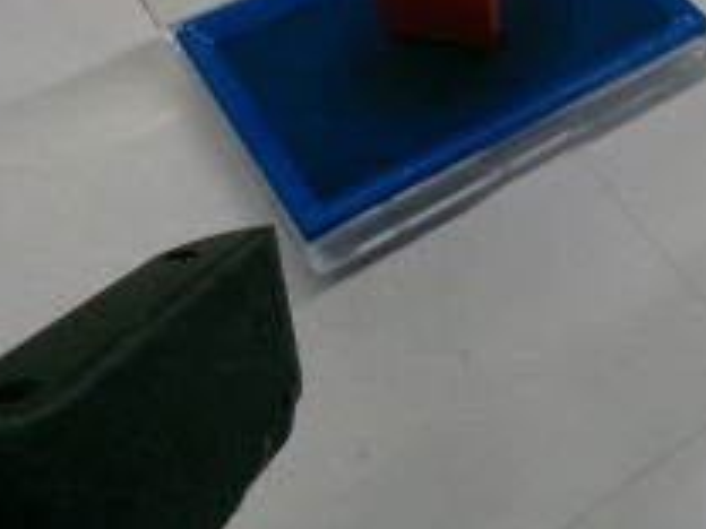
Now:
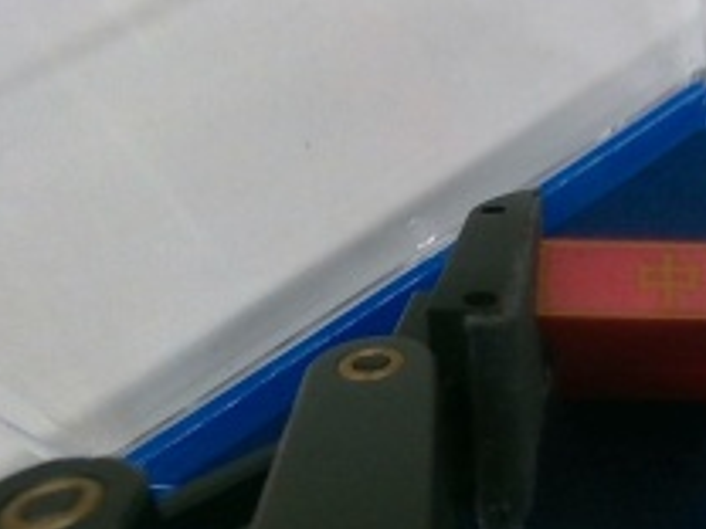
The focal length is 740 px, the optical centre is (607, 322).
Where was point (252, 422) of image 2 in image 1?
[259, 17]
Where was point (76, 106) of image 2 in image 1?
out of view
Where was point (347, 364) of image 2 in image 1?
on the gripper
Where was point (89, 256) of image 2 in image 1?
out of view
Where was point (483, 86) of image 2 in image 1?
out of view
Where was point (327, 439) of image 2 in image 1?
on the gripper
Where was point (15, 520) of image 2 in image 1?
on the gripper
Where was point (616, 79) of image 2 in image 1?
out of view
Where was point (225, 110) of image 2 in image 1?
out of view
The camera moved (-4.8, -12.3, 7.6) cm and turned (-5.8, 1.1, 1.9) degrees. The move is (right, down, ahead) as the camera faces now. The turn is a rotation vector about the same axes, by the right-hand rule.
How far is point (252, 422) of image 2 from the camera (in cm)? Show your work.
In image 1: (259, 17)
Lens distortion: small
Without the rotation = (259, 17) rotated by (5.8, -1.1, -1.9) degrees = (212, -65)
Shift in y = -65 - 422 = -487 px
Pixels from centre = -65 - 322 = -387 px
Depth = (focal length * move down - pixels from centre * move ahead) / shift = (740 * (-12.3) - (-387) * 7.6) / (-487) = (-9102 - (-2941.2)) / (-487) = -6160.8 / (-487) = 12.7 cm
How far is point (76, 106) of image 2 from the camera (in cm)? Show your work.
In image 1: out of view, so can't triangulate
Depth: about 15.9 cm
